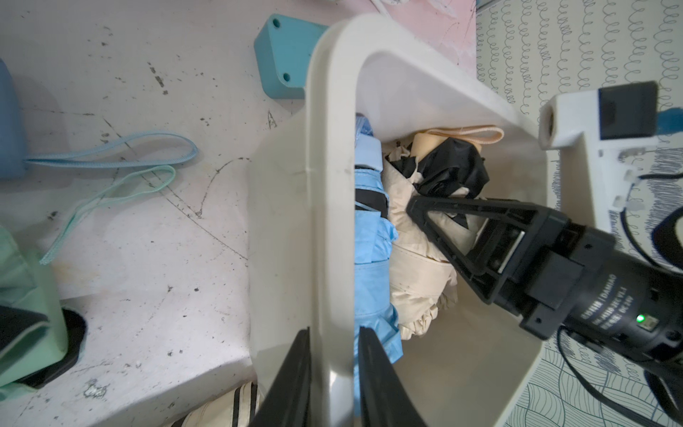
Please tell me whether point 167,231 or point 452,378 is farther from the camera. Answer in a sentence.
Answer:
The farther one is point 452,378.
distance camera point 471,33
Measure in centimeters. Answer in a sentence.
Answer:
That's 45.9 centimeters.
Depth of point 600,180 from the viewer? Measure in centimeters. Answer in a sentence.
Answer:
I'd say 14.5 centimeters.
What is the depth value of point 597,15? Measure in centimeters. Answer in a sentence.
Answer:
I'd say 39.8 centimeters.
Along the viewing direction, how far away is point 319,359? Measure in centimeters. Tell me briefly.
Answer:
Roughly 7.4 centimeters.
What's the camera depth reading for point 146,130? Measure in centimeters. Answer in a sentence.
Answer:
It's 15.8 centimeters away.
